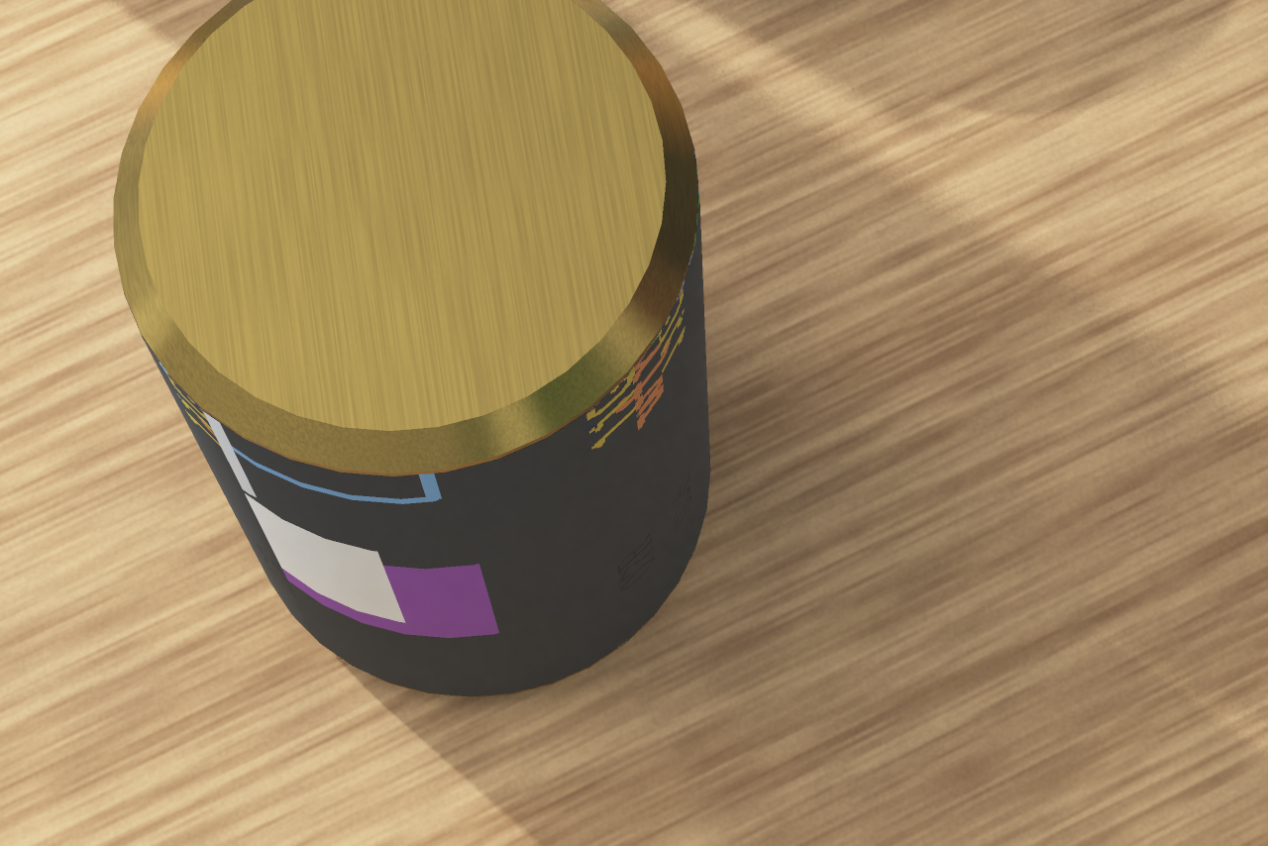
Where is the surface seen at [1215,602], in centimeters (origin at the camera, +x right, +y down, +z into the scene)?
(9.1, 2.8, 44.2)

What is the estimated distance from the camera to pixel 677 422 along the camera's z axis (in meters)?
0.38

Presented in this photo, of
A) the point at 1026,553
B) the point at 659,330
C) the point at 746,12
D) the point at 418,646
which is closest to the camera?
the point at 659,330

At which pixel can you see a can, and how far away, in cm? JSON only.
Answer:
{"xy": [432, 321], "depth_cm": 34.5}

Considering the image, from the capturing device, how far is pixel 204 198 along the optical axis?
0.35 m

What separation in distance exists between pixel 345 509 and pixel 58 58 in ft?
0.52

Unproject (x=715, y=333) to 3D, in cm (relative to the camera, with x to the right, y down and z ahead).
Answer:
(1.3, -1.5, 46.2)

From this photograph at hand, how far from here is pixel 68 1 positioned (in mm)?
489

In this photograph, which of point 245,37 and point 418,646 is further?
point 418,646

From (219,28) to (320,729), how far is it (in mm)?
127

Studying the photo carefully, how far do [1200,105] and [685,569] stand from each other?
0.392 ft

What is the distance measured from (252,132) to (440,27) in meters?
0.03

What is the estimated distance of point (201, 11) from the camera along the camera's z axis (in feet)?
1.60

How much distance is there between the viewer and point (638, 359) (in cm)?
34.7

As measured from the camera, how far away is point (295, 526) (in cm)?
37.4

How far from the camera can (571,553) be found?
0.39 m

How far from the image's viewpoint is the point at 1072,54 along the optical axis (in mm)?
478

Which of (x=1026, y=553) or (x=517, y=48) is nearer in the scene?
(x=517, y=48)
